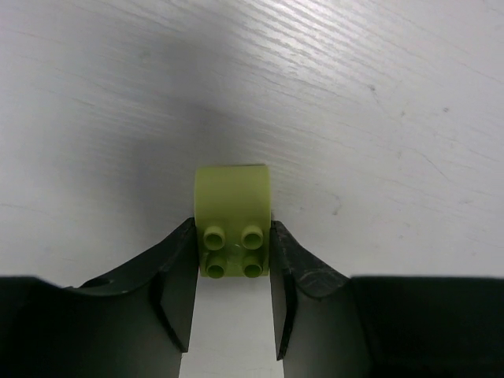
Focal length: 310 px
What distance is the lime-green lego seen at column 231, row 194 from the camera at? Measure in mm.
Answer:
approximately 129 millimetres
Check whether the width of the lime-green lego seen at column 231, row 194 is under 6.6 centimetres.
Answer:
yes
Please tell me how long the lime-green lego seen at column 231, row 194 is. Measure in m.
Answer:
approximately 0.049 metres
